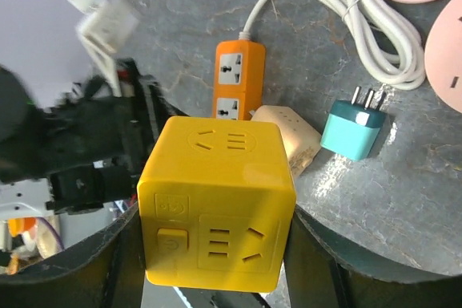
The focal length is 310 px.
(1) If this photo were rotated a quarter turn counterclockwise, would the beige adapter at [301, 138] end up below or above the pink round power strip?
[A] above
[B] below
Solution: [B]
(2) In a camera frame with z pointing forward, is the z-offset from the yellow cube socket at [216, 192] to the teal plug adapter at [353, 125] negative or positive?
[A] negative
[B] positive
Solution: [B]
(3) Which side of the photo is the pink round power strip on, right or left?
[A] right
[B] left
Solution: [A]
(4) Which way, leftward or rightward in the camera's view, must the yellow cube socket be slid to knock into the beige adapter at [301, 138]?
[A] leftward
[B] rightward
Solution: [B]
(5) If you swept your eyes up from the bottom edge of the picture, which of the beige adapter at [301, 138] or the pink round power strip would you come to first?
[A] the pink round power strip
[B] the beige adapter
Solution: [B]
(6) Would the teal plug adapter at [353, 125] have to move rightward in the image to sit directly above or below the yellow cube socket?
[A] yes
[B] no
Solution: [B]
